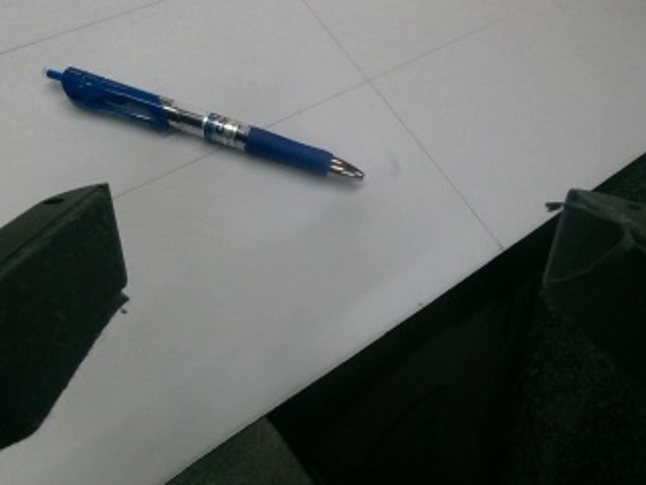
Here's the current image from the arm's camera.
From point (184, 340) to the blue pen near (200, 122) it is 9.4 cm.
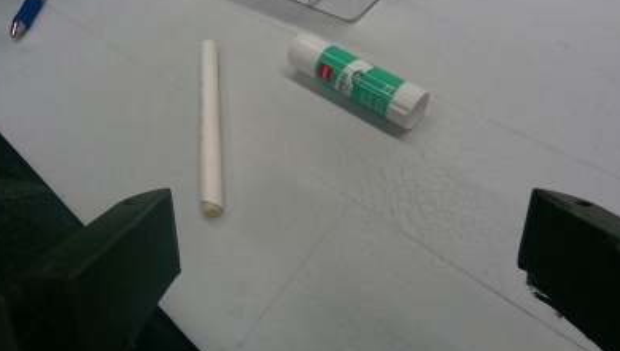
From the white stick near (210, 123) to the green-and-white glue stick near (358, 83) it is 9.8 cm.
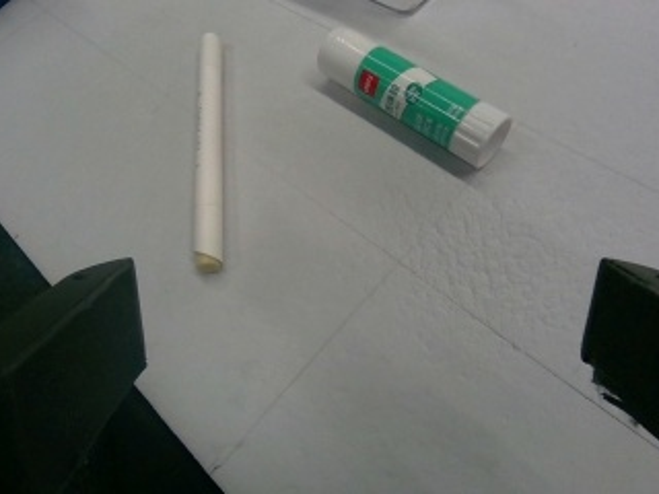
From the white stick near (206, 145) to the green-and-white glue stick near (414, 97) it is 10.0 cm.
